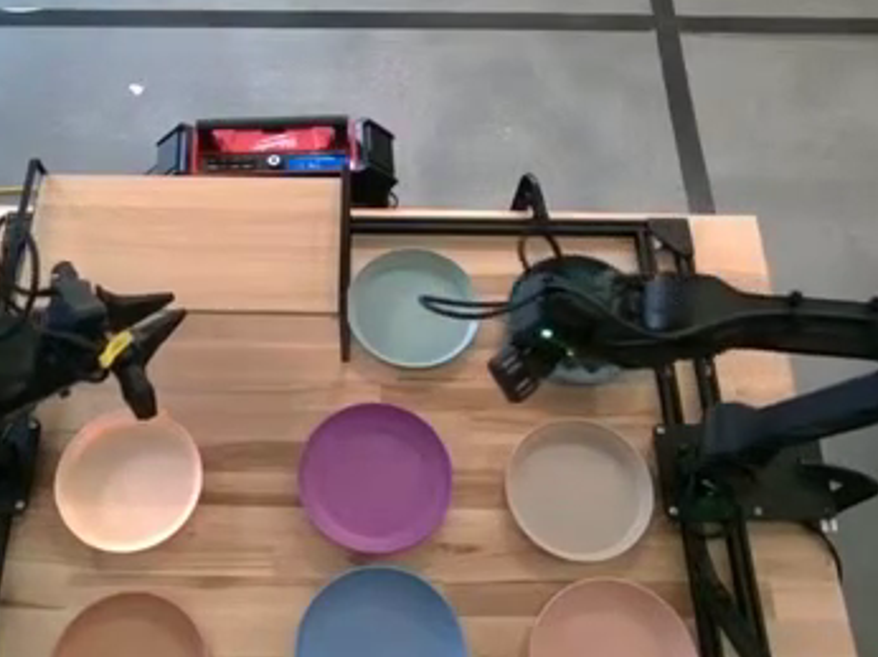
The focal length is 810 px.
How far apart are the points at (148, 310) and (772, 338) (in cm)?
58.6
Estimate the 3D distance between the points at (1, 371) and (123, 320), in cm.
17.8
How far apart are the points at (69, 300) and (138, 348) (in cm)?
8.2
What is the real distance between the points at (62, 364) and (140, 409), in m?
0.084
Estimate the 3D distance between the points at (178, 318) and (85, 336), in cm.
11.5
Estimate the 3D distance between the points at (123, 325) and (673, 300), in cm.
53.1
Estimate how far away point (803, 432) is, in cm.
82.9
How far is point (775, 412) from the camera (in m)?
0.861
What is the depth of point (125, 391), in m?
0.756
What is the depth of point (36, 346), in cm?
76.3
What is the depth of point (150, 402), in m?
0.761
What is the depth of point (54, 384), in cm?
76.5
